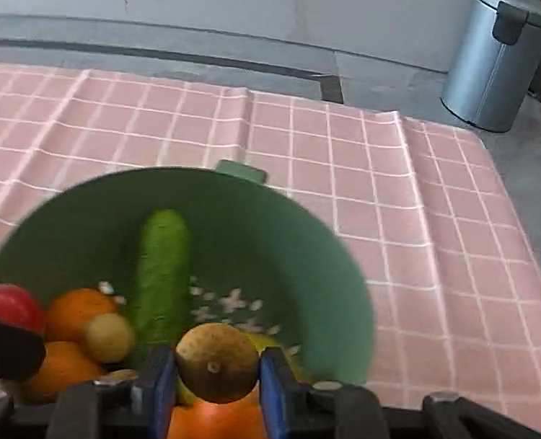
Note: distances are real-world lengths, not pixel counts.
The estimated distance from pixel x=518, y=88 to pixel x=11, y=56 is 144.0 cm.
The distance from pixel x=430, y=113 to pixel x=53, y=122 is 121.6 cm.
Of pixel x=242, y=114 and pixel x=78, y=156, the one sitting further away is pixel x=242, y=114.
